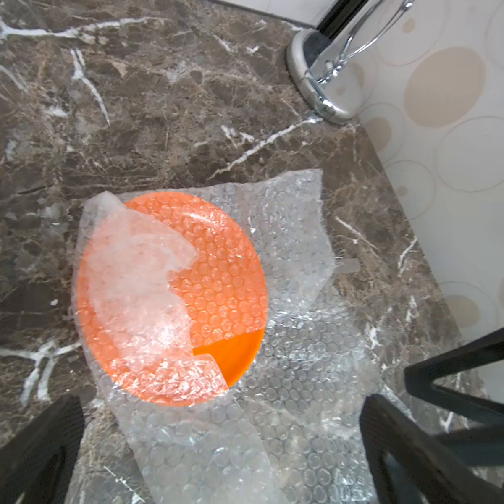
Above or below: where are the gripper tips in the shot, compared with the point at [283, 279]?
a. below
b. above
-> a. below
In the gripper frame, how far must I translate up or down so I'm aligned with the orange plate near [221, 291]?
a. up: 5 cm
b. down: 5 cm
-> b. down: 5 cm
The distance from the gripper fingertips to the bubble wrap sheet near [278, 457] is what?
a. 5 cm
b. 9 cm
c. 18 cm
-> c. 18 cm
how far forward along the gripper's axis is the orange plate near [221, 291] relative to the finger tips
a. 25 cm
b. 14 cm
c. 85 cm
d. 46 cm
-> b. 14 cm
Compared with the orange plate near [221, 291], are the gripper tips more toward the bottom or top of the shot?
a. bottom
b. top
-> a. bottom
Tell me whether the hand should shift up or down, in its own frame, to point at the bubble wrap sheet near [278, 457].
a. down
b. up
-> a. down
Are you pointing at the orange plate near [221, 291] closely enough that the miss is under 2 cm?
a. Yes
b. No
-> b. No
